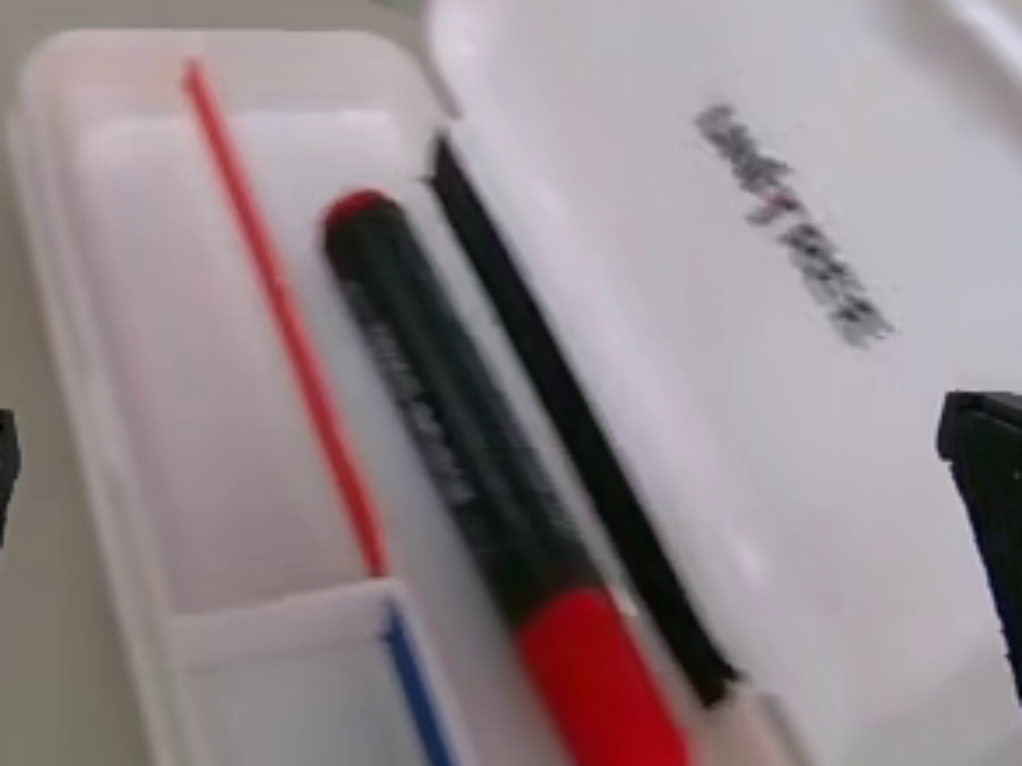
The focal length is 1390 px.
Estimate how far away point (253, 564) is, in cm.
22.7
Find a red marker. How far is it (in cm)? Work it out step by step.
Position in the image: (593, 683)
Endpoints: (458, 527), (548, 480)
Apparent span = sqrt((548 - 458)**2 + (527 - 480)**2) = 102 px
Actual span ~ 1.7 cm
Depth = focal length * actual span / apparent span = 1390 * 1.7 / 102 = 23.2 cm
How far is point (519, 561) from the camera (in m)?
0.226
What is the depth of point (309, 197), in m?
0.289
